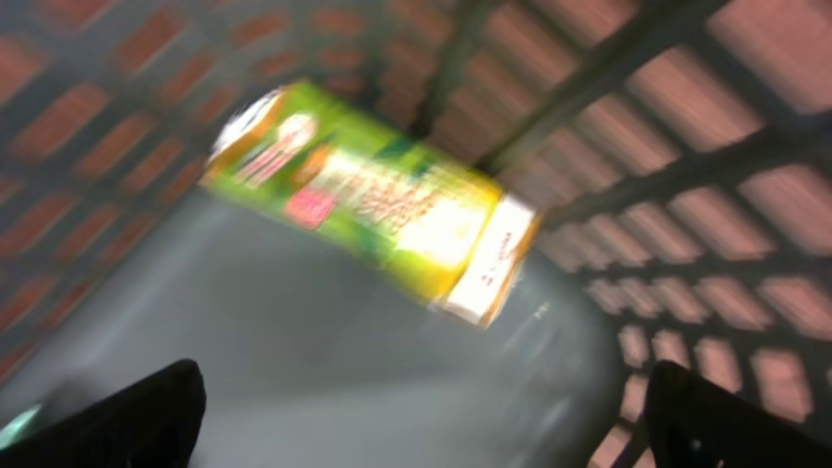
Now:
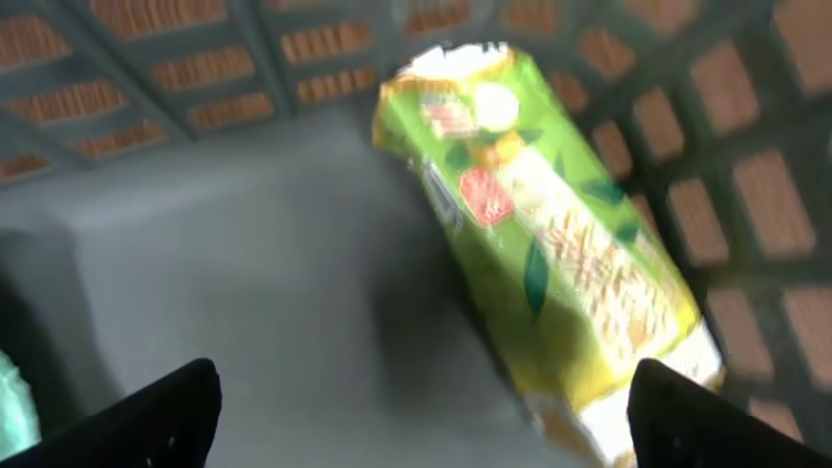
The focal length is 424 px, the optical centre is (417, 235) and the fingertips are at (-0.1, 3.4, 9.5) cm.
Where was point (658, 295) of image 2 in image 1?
[460, 199]
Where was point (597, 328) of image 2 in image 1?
[419, 251]
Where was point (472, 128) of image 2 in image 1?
[286, 160]
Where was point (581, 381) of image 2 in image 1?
[436, 285]
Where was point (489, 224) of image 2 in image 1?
[317, 225]
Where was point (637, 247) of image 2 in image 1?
[432, 175]
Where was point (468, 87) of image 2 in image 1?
[269, 133]
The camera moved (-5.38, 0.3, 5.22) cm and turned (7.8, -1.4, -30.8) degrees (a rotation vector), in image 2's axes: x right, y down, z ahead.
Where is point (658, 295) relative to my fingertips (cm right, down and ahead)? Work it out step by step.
Match in image 1: (460, 199)
Lens distortion: small
Corrected for the turn = (460, 199) rotated by (-7.8, 1.4, 30.8) degrees = (467, 284)
Shift in x = 467 - 658 = -191 px
Pixels from centre = 467 - 417 = 50 px
Depth = (focal length × move right - pixels from centre × move ahead) / shift = (424 × (-5.38) - 50 × 5.22) / (-191) = (-2281.12 - 261) / (-191) = -2542.12 / (-191) = 13.3 cm
Right of the camera = (x - centre x) × depth / focal length = (658 - 417) × 13.3 / 424 = 7.6 cm
Down from the camera = (y - centre y) × depth / focal length = (295 - 235) × 13.3 / 424 = 1.9 cm
Offset = (right, down, depth) - fingertips = (7.6, 1.9, 13.3) - (-0.1, 3.4, 9.5) = (7.7, -1.5, 3.8) cm
Would the fingertips close on that exact spot? no
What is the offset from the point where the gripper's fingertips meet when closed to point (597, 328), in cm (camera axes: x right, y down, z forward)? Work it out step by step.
Match in image 1: (419, 251)
Lens distortion: small
Corrected for the turn = (419, 251) rotated by (-7.8, 1.4, 30.8) degrees = (405, 308)
Shift in x = 405 - 597 = -192 px
Pixels from centre = 405 - 417 = -12 px
Depth = (focal length × move right - pixels from centre × move ahead) / shift = (424 × (-5.38) - (-12) × 5.22) / (-192) = (-2281.12 - (-62.64)) / (-192) = -2218.48 / (-192) = 11.6 cm
Right of the camera = (x - centre x) × depth / focal length = (597 - 417) × 11.6 / 424 = 4.9 cm
Down from the camera = (y - centre y) × depth / focal length = (328 - 235) × 11.6 / 424 = 2.5 cm
Offset = (right, down, depth) - fingertips = (4.9, 2.5, 11.6) - (-0.1, 3.4, 9.5) = (5.0, -0.9, 2.1) cm
Would the fingertips close on that exact spot? no
